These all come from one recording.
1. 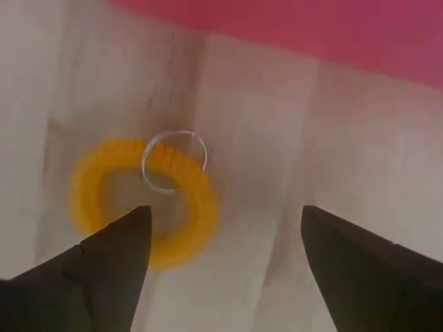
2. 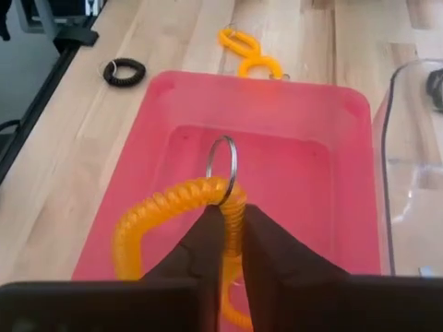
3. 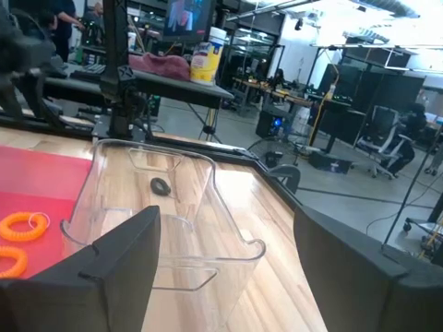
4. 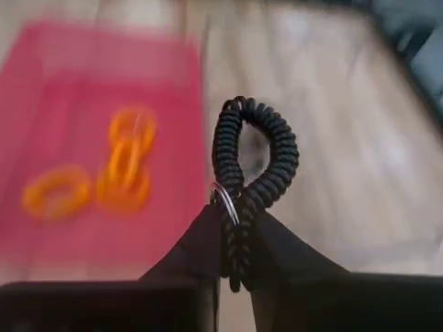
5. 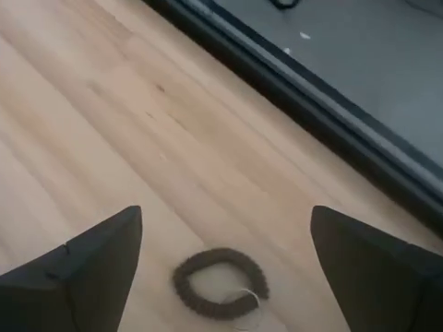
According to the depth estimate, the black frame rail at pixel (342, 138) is 254 millimeters from the camera.
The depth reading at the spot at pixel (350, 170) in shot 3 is 4573 millimeters.
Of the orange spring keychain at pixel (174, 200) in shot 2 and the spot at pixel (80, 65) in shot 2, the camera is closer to the orange spring keychain at pixel (174, 200) in shot 2.
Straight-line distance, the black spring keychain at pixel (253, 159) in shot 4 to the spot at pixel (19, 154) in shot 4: 243 millimeters.
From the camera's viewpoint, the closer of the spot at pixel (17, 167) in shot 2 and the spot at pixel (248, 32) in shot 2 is the spot at pixel (17, 167) in shot 2.
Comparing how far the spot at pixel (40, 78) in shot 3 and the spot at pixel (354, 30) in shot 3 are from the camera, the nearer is the spot at pixel (40, 78) in shot 3.
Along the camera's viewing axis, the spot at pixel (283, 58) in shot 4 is 483 millimeters out.
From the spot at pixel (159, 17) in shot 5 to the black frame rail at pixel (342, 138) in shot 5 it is 214 millimeters.
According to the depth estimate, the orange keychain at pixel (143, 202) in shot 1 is 106 millimeters from the camera.
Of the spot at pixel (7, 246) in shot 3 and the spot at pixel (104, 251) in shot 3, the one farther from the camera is the spot at pixel (7, 246) in shot 3.
